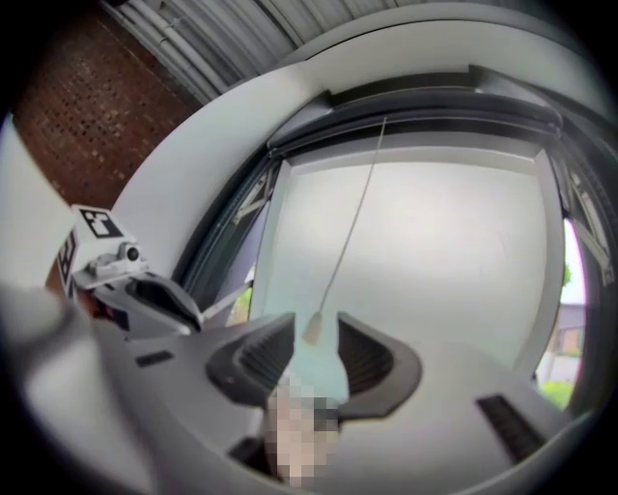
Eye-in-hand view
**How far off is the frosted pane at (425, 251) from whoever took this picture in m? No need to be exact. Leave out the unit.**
0.25

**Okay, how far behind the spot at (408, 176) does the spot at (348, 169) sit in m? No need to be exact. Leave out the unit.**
0.10

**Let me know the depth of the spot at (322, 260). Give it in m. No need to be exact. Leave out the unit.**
0.40

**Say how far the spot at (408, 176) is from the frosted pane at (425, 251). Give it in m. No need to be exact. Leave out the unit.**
0.18

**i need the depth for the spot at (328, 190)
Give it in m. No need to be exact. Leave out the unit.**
0.42

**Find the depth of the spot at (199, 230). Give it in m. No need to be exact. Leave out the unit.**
0.37

